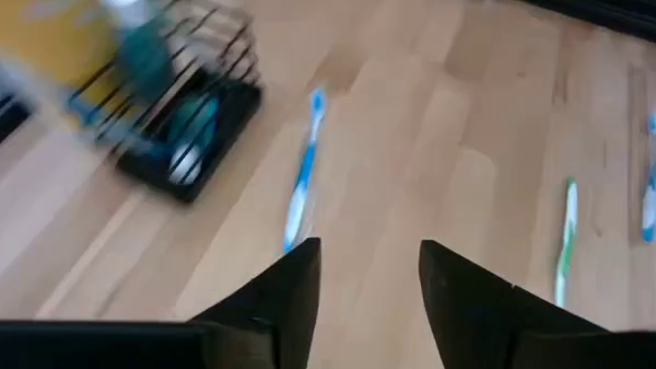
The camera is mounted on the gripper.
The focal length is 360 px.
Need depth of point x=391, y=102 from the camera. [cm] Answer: The distance between the camera and point x=391, y=102 comes out to 41.6 cm.
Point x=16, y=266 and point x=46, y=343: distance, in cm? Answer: The Euclidean distance from point x=16, y=266 to point x=46, y=343 measures 35.8 cm.
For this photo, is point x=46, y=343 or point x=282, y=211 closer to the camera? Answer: Measured from the camera, the closer of point x=46, y=343 and point x=282, y=211 is point x=46, y=343.
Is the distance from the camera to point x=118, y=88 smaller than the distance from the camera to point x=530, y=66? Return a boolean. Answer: true
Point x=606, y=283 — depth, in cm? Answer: From the viewpoint of this photo, point x=606, y=283 is 32.6 cm away.
